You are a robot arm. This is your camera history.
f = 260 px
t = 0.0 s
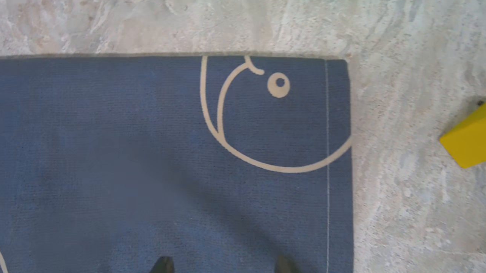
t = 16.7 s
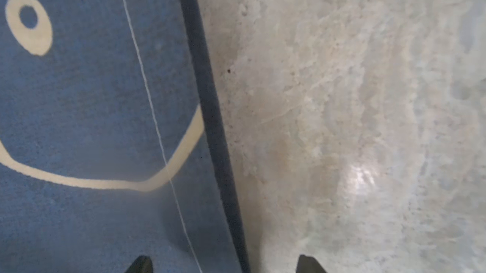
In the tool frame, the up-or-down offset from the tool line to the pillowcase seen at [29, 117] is 40 mm up.
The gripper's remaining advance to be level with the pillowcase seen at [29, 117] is 32 mm.
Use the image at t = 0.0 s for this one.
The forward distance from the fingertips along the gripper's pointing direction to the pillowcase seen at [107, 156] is 130 mm.
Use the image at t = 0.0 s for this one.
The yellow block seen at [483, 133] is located 225 mm from the end effector's fingertips.
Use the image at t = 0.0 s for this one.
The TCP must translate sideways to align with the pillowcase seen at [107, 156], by 110 mm to the left.
